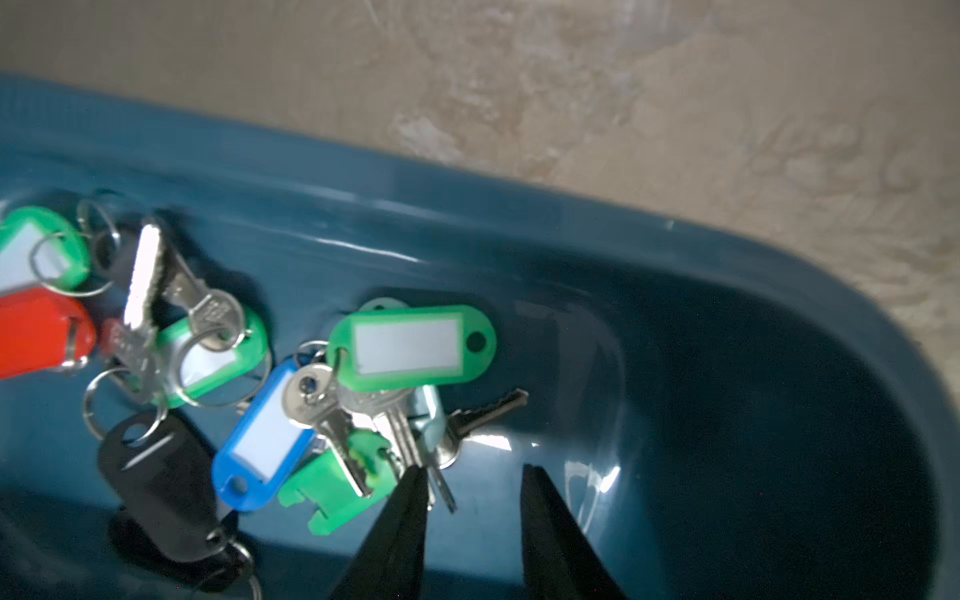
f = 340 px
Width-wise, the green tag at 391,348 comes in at 0.022 meters.
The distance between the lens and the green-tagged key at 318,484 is 0.111 meters.
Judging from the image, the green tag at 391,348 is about 0.051 meters long.
